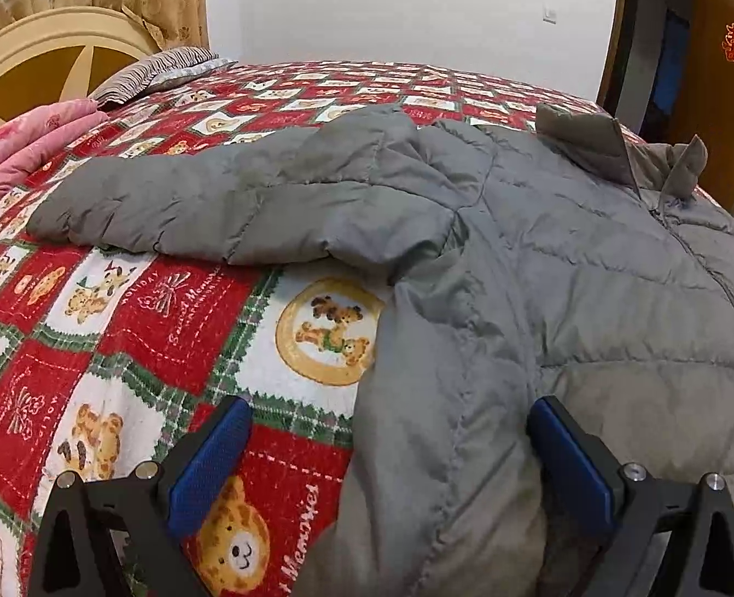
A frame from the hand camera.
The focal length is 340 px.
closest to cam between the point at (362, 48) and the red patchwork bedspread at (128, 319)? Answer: the red patchwork bedspread at (128, 319)
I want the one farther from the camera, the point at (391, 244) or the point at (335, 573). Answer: the point at (391, 244)
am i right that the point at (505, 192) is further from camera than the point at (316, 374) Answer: yes
